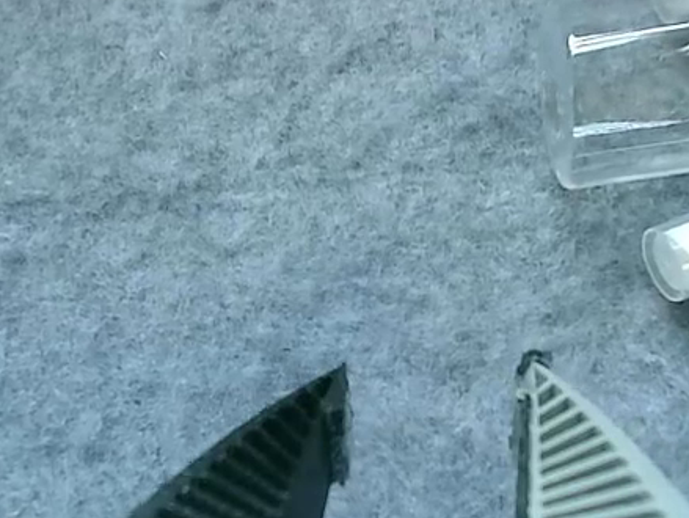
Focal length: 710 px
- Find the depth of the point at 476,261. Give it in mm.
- 180 mm
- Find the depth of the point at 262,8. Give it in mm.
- 207 mm
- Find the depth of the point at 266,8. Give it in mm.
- 207 mm
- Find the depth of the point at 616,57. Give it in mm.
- 184 mm
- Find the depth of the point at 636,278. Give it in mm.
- 172 mm
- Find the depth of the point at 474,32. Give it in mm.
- 193 mm
